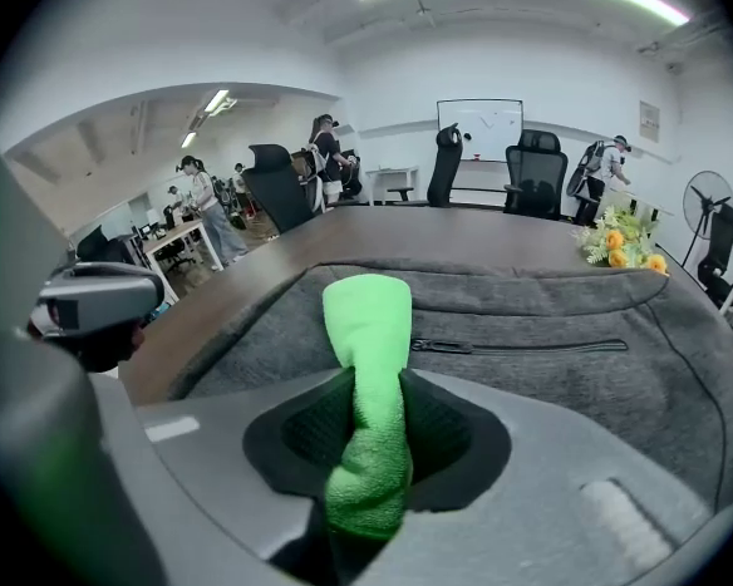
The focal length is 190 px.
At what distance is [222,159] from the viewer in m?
4.275

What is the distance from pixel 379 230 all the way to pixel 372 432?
42.1cm

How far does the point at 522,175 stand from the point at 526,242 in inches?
53.70

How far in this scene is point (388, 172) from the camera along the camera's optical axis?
104.53 inches

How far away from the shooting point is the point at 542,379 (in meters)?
0.083

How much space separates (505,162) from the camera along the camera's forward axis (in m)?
1.874

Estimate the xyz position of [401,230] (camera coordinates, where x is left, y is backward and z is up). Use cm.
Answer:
(-8.1, -42.6, 14.8)

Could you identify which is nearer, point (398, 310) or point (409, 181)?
point (398, 310)

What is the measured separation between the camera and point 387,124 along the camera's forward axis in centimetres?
243.1

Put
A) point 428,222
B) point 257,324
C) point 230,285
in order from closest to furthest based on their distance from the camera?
1. point 257,324
2. point 230,285
3. point 428,222

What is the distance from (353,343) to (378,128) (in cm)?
371.4

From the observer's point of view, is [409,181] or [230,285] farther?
[409,181]

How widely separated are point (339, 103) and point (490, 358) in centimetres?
400.0

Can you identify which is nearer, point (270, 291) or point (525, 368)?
point (525, 368)

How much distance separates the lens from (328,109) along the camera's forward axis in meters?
2.492

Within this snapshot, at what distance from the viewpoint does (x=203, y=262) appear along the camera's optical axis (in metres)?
2.643

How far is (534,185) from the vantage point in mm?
996

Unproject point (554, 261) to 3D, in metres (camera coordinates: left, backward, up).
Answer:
(-0.327, -0.240, 0.048)

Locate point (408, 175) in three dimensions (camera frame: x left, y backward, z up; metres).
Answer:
(-0.626, -2.508, 1.789)

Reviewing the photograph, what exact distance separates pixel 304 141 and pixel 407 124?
2.119 m

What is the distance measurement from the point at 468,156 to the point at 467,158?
0.135 feet

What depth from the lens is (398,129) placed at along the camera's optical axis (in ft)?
7.967

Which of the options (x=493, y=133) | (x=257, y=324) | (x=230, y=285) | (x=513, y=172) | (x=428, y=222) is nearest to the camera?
(x=257, y=324)
